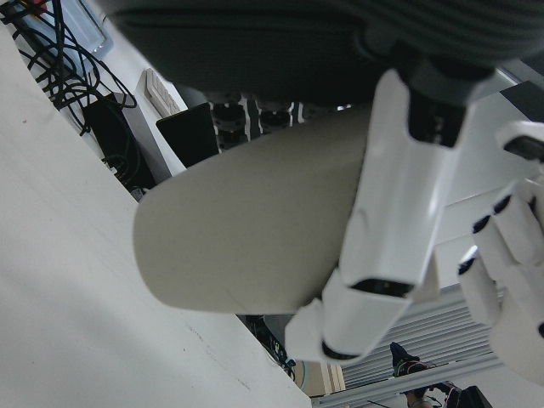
### Which of these two is further from the camera: the spot at pixel (421, 87), the spot at pixel (330, 150)?
the spot at pixel (330, 150)

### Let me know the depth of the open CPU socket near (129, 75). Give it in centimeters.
not visible

### please estimate depth for the beige cup near (246, 229)
Give it in centimeters.
roughly 11.7 cm

